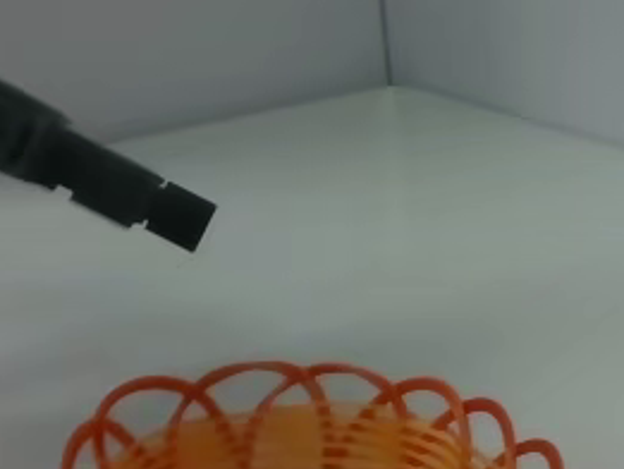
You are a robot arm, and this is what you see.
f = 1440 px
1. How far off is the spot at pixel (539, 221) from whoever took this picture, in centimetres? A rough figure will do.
68 centimetres
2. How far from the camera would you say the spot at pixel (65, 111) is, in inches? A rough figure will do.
36 inches
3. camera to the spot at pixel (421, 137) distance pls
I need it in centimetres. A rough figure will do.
86 centimetres
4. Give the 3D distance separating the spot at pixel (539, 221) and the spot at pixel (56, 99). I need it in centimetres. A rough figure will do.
35 centimetres
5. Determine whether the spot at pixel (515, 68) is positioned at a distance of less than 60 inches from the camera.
yep
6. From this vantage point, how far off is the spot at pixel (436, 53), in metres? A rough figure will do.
0.94 metres
